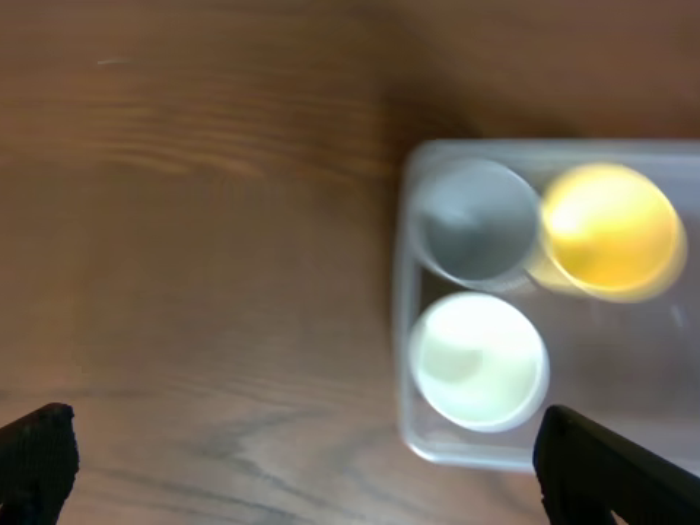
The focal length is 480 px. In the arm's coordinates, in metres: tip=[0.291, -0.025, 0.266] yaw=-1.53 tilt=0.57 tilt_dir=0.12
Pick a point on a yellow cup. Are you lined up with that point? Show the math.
Yellow cup: at (611, 238)
Where the gripper would land: (317, 347)
Error right in the picture ≈ 0.183 m
Error up in the picture ≈ 0.072 m
Picture right, in the arm's axes = (cos(yaw), sin(yaw)) = (cos(-1.53), sin(-1.53)) = (0.041, -0.999)
Picture up, in the arm's axes = (-sin(yaw), cos(yaw)) = (0.999, 0.041)
Move = error right × picture right + error up × picture up = 0.183 × (0.041, -0.999) + 0.072 × (0.999, 0.041) = (0.079, -0.180) m
Goal = tip + move = (0.291, -0.025) + (0.079, -0.180) = (0.370, -0.205) m
Length of the move = √(0.079² + (-0.180)²) = 0.197 m
Lined up (within 0.02 m)? 0.197 ≥ 0.02, so no
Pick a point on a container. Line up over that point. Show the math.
Container: at (656, 358)
Where the gripper would land: (317, 347)
Error right in the picture ≈ 0.254 m
Error up in the picture ≈ -0.006 m
Picture right, in the arm's axes = (cos(yaw), sin(yaw)) = (cos(-1.53), sin(-1.53)) = (0.041, -0.999)
Picture up, in the arm's axes = (-sin(yaw), cos(yaw)) = (0.999, 0.041)
Move = error right × picture right + error up × picture up = 0.254 × (0.041, -0.999) + (-0.006) × (0.999, 0.041) = (0.004, -0.254) m
Goal = tip + move = (0.291, -0.025) + (0.004, -0.254) = (0.295, -0.279) m
Length of the move = √(0.004² + (-0.254)²) = 0.254 m
Lined up to begin with (within 0.02 m)? 0.254 ≥ 0.02, so no
